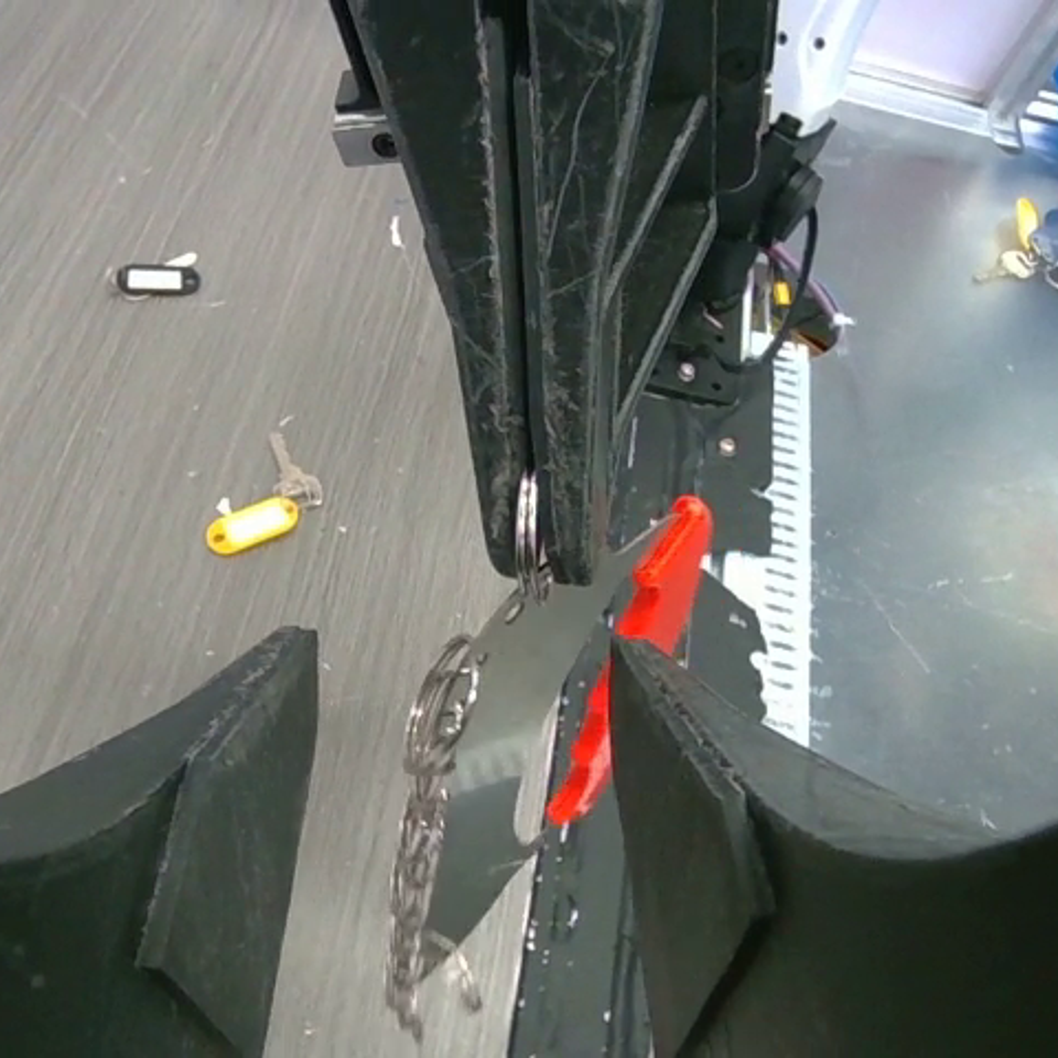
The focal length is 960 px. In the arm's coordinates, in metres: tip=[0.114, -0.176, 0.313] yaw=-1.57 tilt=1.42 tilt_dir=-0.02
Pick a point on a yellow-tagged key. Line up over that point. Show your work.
Yellow-tagged key: at (263, 519)
Where the gripper would land: (377, 941)
Gap right in the picture ≈ -0.071 m
Gap up in the picture ≈ 0.201 m
Picture right, in the arm's axes = (cos(yaw), sin(yaw)) = (cos(-1.57), sin(-1.57)) = (0.001, -1.000)
Picture up, in the arm's axes = (-sin(yaw), cos(yaw)) = (1.000, 0.001)
Move = gap right × picture right + gap up × picture up = -0.071 × (0.001, -1.000) + 0.201 × (1.000, 0.001) = (0.201, 0.071) m
New position = tip + move = (0.114, -0.176) + (0.201, 0.071) = (0.315, -0.105) m
Length of the move = √(0.201² + 0.071²) = 0.213 m
Already lined up (within 0.02 m)? 0.213 ≥ 0.02, so no
